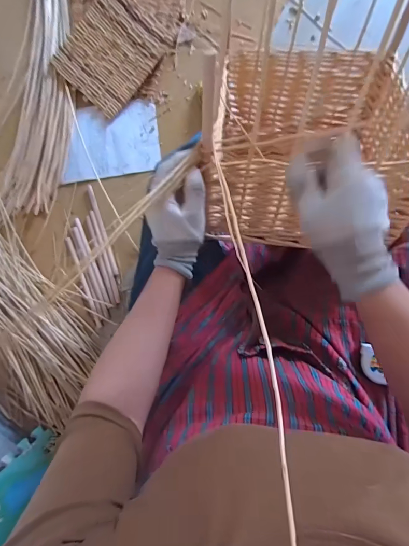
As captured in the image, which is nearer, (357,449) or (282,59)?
(357,449)

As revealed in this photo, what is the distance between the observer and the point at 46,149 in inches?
35.57

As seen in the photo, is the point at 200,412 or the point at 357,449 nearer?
the point at 357,449

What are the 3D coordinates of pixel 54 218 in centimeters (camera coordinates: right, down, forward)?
(-44.2, -15.8, 89.2)

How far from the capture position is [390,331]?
13.79 inches

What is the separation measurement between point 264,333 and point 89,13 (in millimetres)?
1073

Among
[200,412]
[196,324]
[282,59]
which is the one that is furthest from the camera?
[282,59]

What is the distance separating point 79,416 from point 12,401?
0.655 meters

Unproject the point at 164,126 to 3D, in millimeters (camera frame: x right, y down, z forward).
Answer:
(-126, -414, 924)

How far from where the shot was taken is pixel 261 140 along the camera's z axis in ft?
2.322

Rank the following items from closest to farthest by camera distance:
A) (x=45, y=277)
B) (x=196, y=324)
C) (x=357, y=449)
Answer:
(x=357, y=449) < (x=196, y=324) < (x=45, y=277)

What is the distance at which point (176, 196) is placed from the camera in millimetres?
426

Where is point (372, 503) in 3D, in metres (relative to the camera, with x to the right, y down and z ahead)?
(0.104, 0.148, 0.223)

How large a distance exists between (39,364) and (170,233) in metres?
0.624

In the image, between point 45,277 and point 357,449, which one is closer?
point 357,449

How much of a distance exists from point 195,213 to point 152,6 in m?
0.826

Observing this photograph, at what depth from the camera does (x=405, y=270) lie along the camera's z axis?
0.492 metres

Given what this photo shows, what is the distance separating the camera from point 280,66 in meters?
0.612

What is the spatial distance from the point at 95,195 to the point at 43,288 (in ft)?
0.979

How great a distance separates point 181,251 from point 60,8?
97.9 cm

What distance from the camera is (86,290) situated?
861mm

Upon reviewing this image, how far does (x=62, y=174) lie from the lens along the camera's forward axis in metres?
0.900

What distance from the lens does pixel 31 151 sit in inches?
35.53
